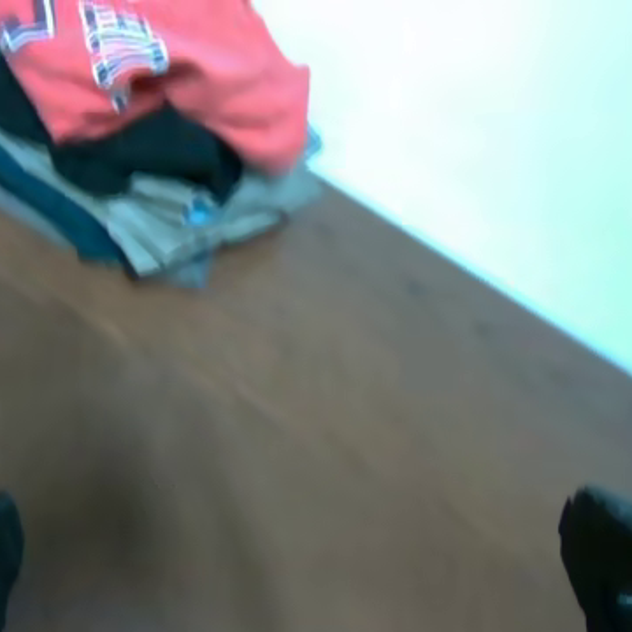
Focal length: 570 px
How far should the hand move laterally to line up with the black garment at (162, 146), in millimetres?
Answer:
left 85 mm
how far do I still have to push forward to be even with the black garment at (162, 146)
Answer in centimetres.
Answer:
31.2 cm
